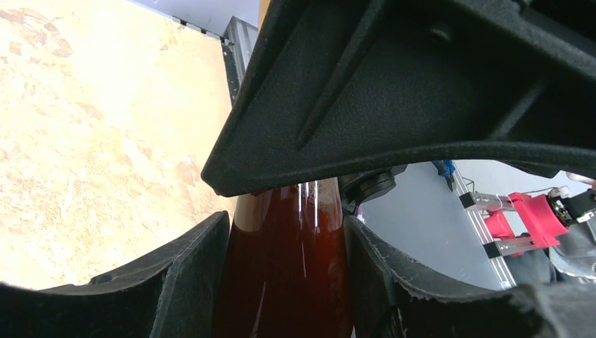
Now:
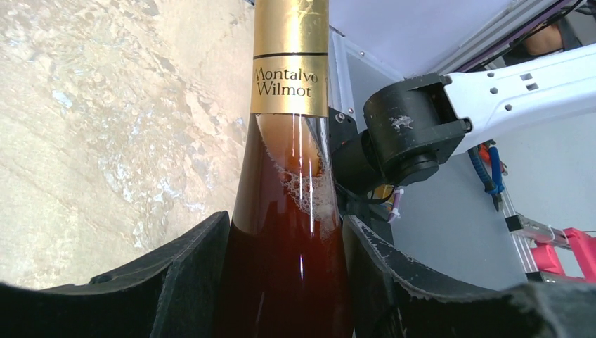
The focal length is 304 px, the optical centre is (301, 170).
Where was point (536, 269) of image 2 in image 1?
[491, 239]
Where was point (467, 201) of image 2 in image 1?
[424, 188]
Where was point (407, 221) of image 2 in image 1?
[373, 224]
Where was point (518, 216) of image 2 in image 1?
[470, 193]
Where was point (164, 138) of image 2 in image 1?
[105, 199]
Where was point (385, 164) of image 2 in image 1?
[345, 188]
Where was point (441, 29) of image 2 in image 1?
hidden
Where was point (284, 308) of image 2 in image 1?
moved
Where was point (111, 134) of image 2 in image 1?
[38, 210]
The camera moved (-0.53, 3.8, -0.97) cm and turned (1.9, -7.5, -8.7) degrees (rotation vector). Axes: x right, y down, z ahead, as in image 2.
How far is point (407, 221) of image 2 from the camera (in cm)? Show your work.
Match in image 1: (373, 224)
Lens distortion: small
Corrected for the turn = (373, 224) rotated by (-1.9, 7.5, 8.7) degrees = (407, 251)
Shift in y = 251 - 221 = 30 px
Pixels from centre = 251 - 170 = 81 px
Depth = (focal length * move down - pixels from centre * move ahead) / shift = (304 * 3.8 - 81 * (-0.97)) / 30 = (1155.2 - (-78.57)) / 30 = 1233.77 / 30 = 41.1 cm
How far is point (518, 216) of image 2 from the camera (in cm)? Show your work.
Match in image 1: (470, 193)
Lens distortion: small
Corrected for the turn = (470, 193) rotated by (-1.9, 7.5, 8.7) degrees = (520, 236)
Shift in y = 236 - 216 = 20 px
Pixels from centre = 236 - 170 = 66 px
Depth = (focal length * move down - pixels from centre * move ahead) / shift = (304 * 3.8 - 66 * (-0.97)) / 20 = (1155.2 - (-64.02)) / 20 = 1219.22 / 20 = 61.0 cm
